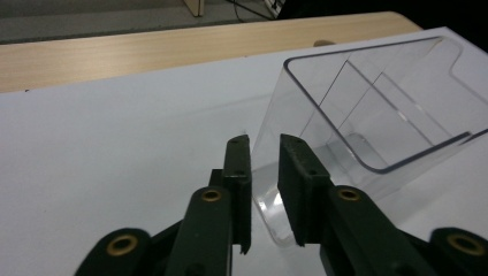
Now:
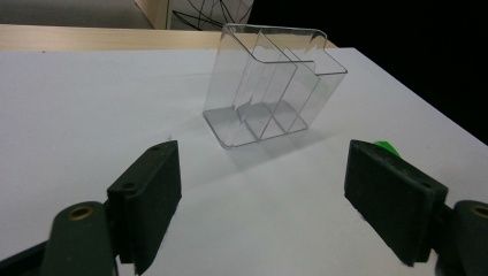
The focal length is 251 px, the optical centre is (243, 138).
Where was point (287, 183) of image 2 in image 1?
out of view
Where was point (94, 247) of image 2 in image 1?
on the gripper
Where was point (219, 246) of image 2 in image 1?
out of view
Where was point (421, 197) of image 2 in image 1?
on the gripper
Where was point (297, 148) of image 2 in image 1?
hidden
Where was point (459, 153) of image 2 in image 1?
out of view
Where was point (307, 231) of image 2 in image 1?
out of view
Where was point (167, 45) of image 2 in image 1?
[195, 51]
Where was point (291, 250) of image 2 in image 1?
out of view
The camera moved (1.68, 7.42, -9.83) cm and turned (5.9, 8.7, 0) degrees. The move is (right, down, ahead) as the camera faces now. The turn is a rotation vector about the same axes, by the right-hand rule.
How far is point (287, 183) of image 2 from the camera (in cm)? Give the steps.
Match in image 1: out of view, so can't triangulate
Depth ≈ 24.6 cm
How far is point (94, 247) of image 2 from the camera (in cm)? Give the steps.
Match in image 1: it moves with the camera, so can't triangulate
Depth ≈ 5.2 cm
